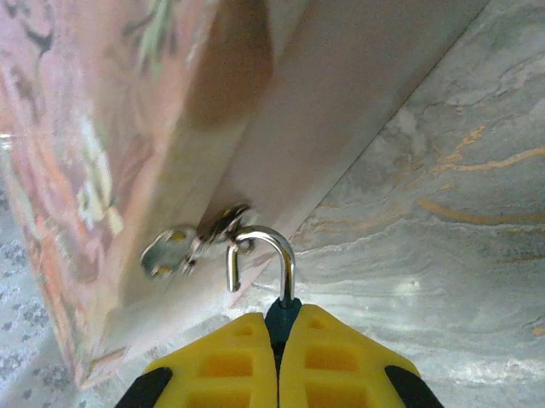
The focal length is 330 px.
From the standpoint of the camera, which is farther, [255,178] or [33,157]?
[33,157]

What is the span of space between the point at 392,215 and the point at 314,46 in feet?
0.255

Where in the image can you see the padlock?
(281,315)

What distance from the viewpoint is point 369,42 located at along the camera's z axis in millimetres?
70

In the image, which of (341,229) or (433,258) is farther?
(341,229)

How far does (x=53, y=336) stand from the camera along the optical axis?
587 mm

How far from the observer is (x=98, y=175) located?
8.2 centimetres

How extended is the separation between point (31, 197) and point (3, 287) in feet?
1.938

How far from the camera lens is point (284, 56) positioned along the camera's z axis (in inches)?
2.24

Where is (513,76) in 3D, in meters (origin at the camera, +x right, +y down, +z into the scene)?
(0.065, -0.035, 0.089)

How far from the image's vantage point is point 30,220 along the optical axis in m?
0.150

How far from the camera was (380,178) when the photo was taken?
12.2 centimetres

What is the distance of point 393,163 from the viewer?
4.61 inches

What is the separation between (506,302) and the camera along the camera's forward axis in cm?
10.1

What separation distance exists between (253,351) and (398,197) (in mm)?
76

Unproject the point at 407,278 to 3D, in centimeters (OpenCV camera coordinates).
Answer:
(4.9, 2.7, 12.2)

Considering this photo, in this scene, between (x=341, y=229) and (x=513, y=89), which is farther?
(x=341, y=229)

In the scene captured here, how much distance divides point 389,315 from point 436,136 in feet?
0.231
